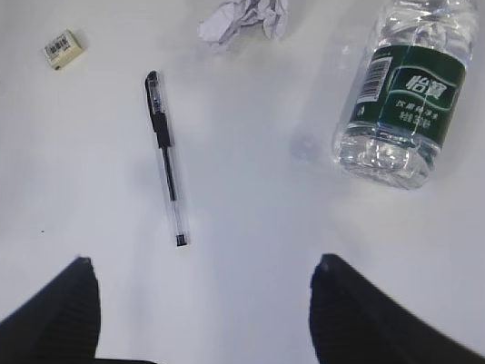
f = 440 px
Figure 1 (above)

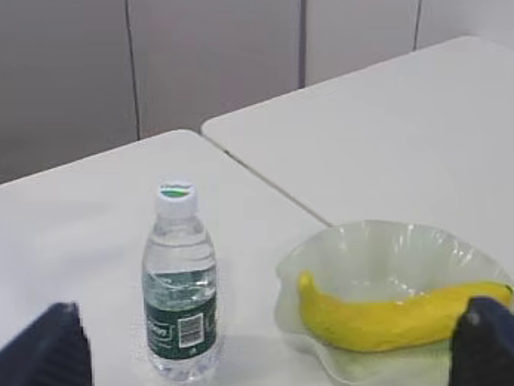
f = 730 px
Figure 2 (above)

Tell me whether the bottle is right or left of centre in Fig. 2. left
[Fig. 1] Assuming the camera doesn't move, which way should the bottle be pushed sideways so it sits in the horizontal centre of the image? left
